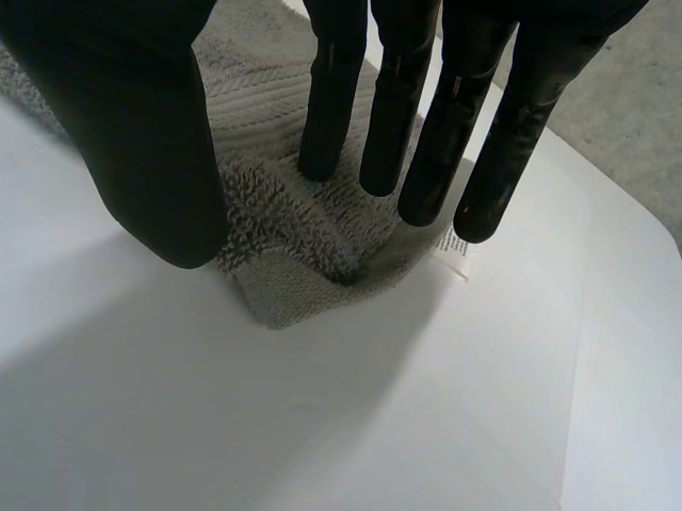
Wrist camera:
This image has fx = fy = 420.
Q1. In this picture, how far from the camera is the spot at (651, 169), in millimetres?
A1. about 539 millimetres

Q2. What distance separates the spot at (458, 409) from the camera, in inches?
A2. about 5.8 inches

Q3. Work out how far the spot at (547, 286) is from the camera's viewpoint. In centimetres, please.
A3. about 23.8 centimetres

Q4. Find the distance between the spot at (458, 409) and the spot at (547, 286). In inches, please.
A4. about 4.9 inches

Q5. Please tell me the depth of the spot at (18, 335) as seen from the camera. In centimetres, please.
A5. about 9.6 centimetres

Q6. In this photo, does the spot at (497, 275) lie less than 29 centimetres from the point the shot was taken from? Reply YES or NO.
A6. YES

